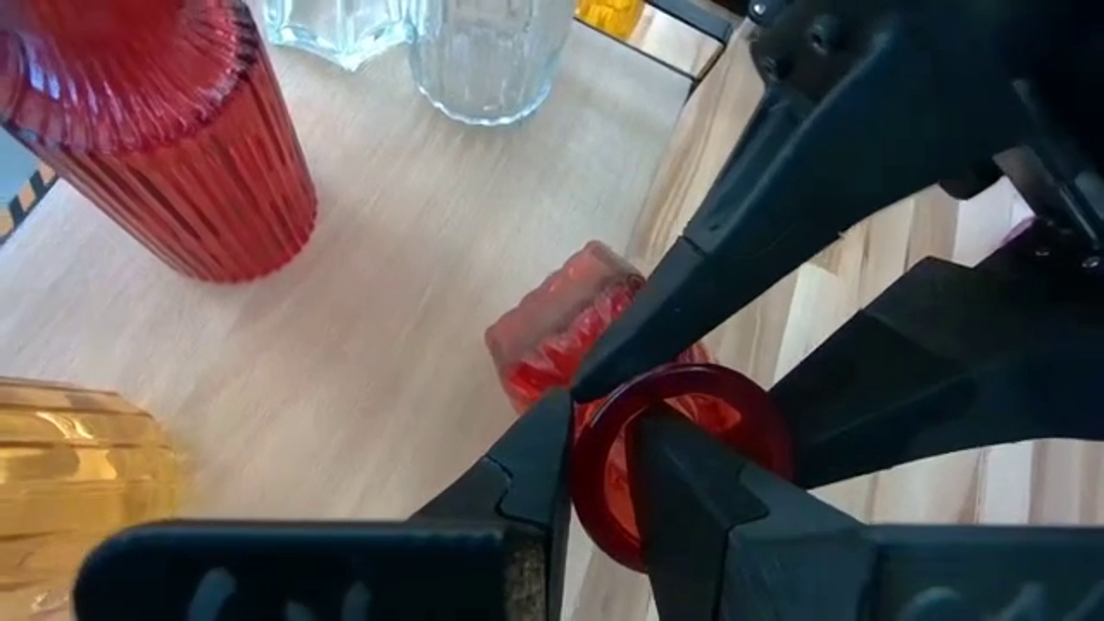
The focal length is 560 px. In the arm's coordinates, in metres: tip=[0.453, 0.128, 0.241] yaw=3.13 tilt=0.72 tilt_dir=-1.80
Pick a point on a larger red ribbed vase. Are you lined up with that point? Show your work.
Larger red ribbed vase: pixel (156, 140)
Where the gripper would land if it went straight down: (607, 413)
Offset right in the image ≈ -0.098 m
Offset up in the image ≈ 0.058 m
Image right, in the arm's axes = (cos(yaw), sin(yaw)) = (cos(3.13), sin(3.13)) = (-1.000, 0.012)
Image up, in the arm's axes = (-sin(yaw), cos(yaw)) = (-0.012, -1.000)
Move = offset right × image right + offset up × image up = -0.098 × (-1.000, 0.012) + 0.058 × (-0.012, -1.000) = (0.097, -0.059) m
New position = tip + move = (0.453, 0.128) + (0.097, -0.059) = (0.550, 0.069) m
Length of the move = √(0.097² + (-0.059)²) = 0.114 m
Lined up (within 0.02 m)? 0.114 ≥ 0.02, so no
